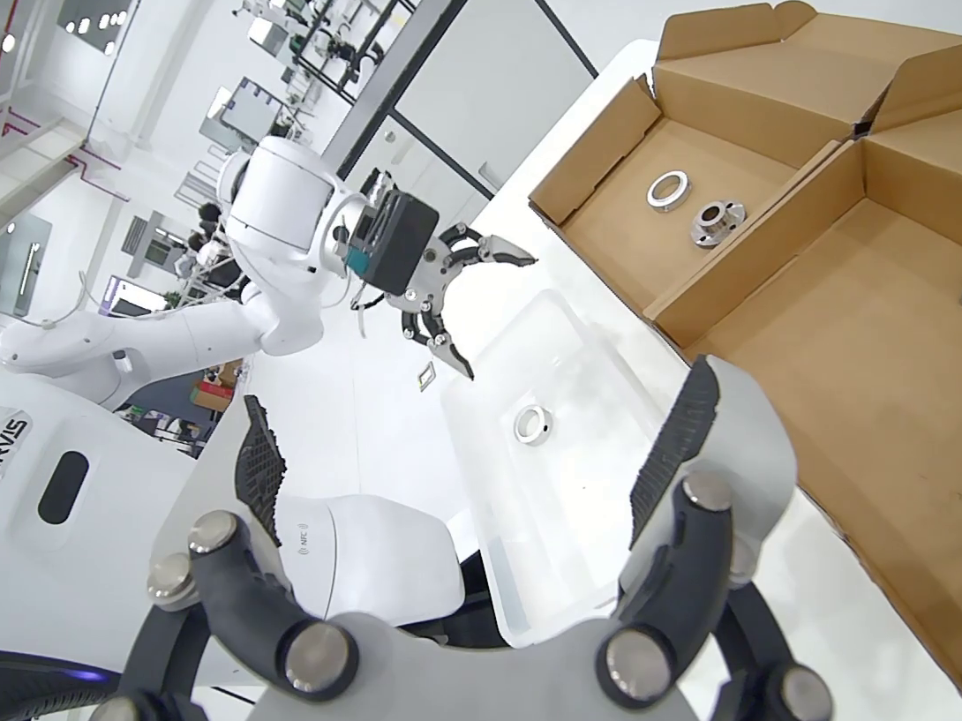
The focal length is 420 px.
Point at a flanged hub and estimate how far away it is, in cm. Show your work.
Pixel: (716, 221)
Opposite edges: (693, 241), (737, 202)
Size in the image = sqrt((737 - 693)^2 + (241 - 202)^2) = 59 px
Real size: about 5.9 cm
Depth = focal length * real size / size in the image = 420 * 5.9 / 59 = 42.0 cm
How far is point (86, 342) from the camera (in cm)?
43.4
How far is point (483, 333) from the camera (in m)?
0.714
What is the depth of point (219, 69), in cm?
479.0
